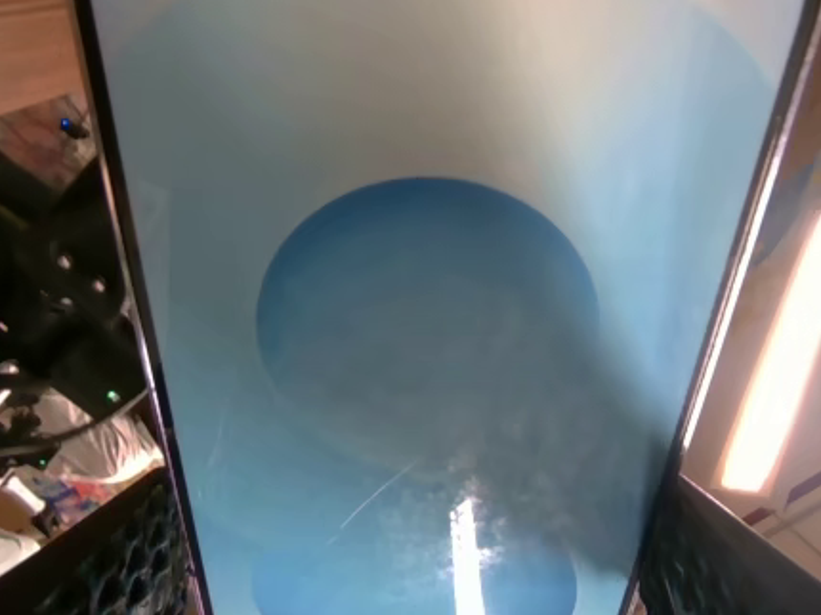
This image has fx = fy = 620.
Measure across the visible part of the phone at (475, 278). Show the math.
True span ~ 7.1 cm
Edge pixels: (128, 278), (736, 278)
Apparent span = 736 - 128 = 608 px
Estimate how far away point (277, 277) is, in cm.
7.3
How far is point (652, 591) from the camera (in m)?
0.093
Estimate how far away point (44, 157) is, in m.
2.186
